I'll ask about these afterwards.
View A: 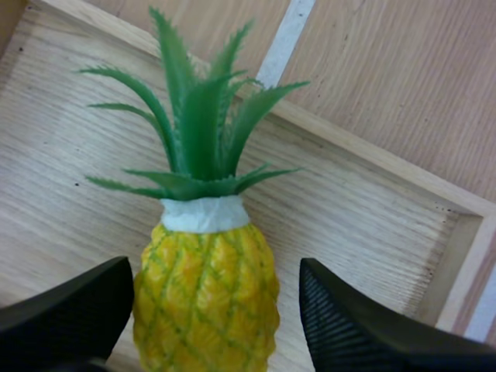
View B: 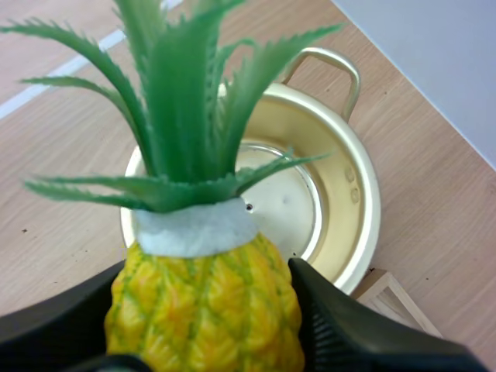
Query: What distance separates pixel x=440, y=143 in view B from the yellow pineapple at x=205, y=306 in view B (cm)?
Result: 28.6 centimetres
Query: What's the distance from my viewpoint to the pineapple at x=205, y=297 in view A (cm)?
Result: 9.4 centimetres
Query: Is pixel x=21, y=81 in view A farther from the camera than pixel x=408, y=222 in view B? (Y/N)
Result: N
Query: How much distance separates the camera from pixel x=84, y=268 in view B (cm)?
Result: 24.6 centimetres
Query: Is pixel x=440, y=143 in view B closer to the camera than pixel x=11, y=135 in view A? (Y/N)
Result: N
